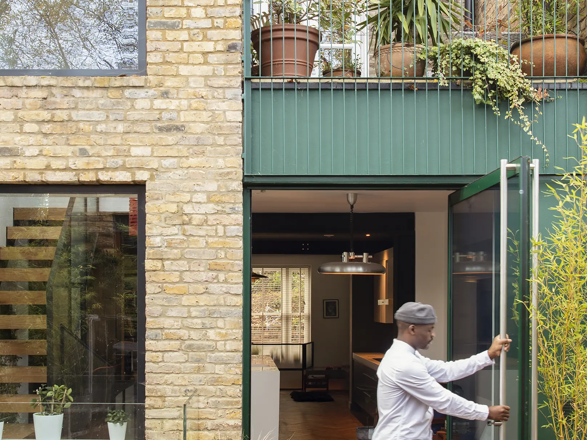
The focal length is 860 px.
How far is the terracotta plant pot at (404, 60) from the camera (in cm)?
632.4
